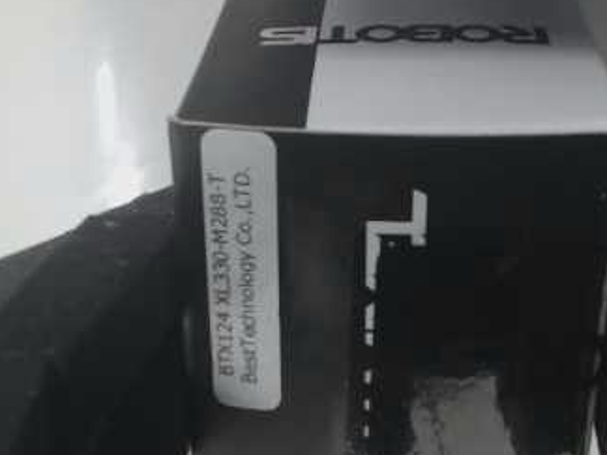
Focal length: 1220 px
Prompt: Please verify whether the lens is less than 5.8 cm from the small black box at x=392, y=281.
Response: no

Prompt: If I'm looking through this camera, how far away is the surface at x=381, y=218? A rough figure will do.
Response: 12 cm

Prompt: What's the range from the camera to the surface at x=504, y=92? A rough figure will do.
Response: 13 cm

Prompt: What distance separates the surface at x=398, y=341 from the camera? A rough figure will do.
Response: 13 cm

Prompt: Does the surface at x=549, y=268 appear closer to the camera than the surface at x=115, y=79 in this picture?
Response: yes

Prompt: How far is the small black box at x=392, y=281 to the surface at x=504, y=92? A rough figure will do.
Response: 2 cm

